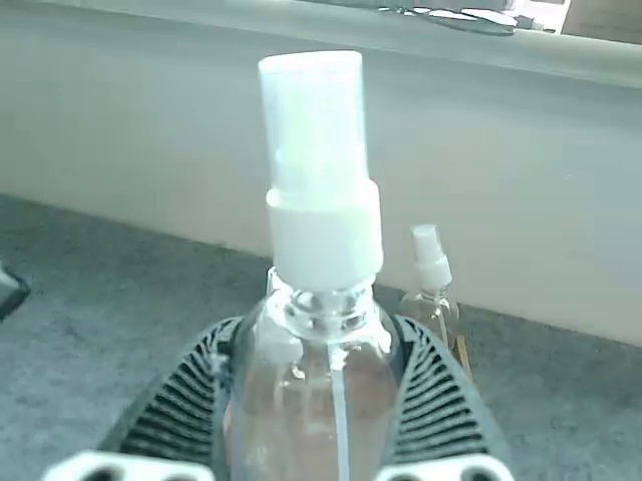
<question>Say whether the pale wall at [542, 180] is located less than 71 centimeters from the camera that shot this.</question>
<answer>Yes</answer>
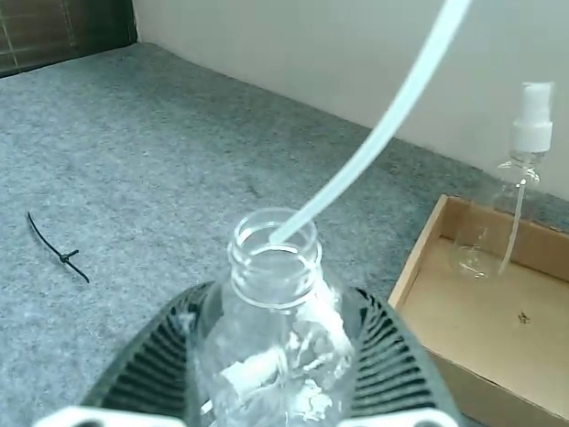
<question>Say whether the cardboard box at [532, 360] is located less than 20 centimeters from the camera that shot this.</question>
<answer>No</answer>
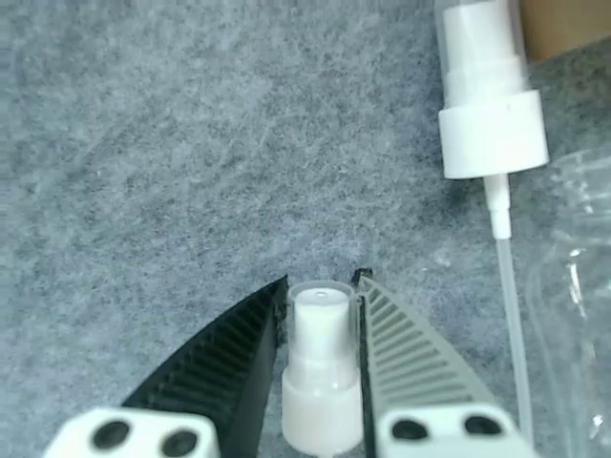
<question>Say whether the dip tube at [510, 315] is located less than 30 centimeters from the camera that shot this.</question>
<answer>Yes</answer>
